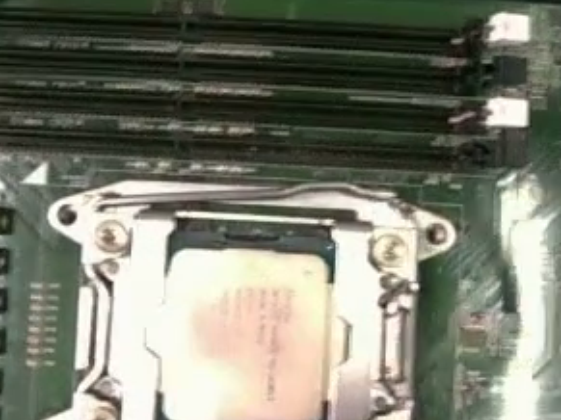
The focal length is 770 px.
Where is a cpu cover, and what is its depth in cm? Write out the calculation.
Pixel: (380, 318)
Opposite edges: (78, 329), (413, 343)
Span in the image = sqrt((413 - 78)**2 + (343 - 329)**2) = 335 px
True span ~ 8.3 cm
Distance = focal length * true span / span in the image = 770 * 8.3 / 335 = 19.1 cm
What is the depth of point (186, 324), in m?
0.187
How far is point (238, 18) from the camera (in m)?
0.197
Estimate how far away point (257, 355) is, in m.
0.186
